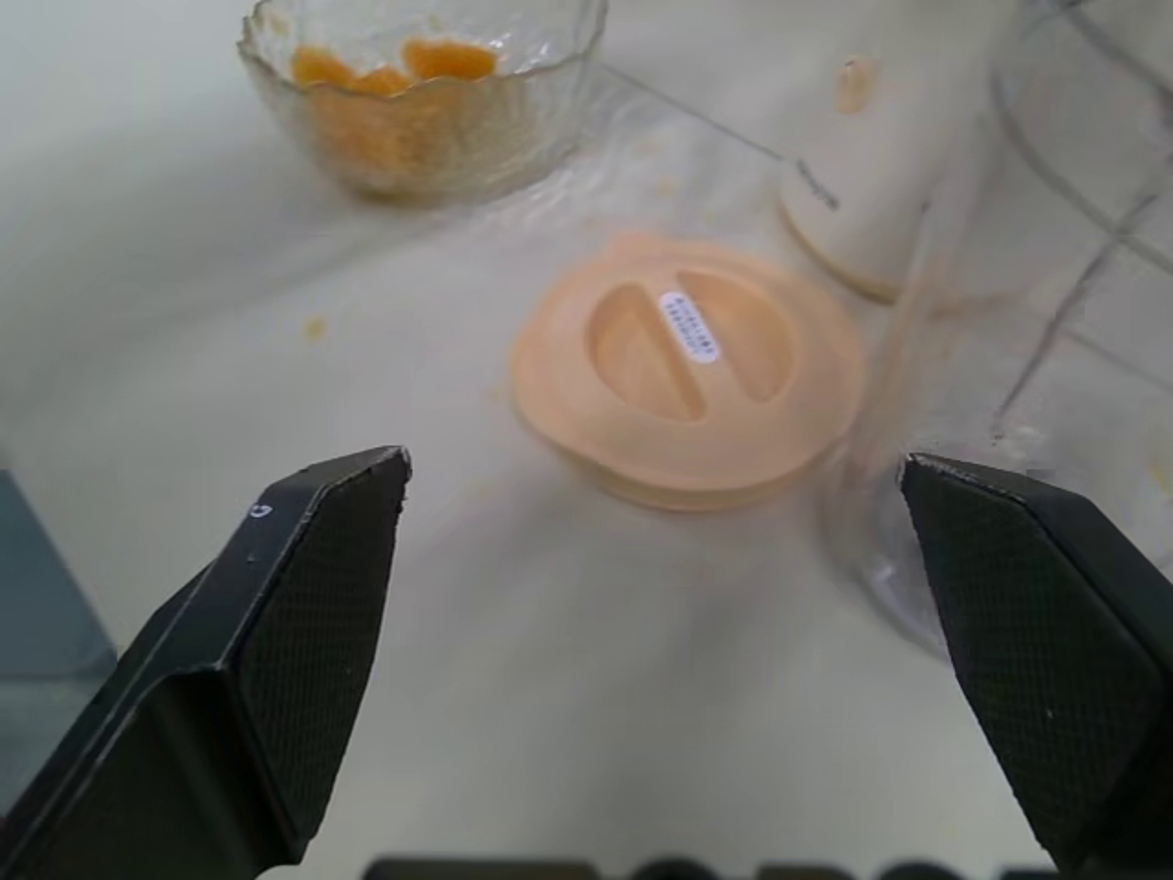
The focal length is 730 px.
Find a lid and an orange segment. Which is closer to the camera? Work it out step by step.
Lid: pixel (686, 367), depth: about 27.3 cm
Orange segment: pixel (429, 59), depth: about 37.9 cm
Depths: 27.3 < 37.9
Answer: lid
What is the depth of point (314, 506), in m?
0.07
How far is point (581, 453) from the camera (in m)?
0.26
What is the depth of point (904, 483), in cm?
10.3
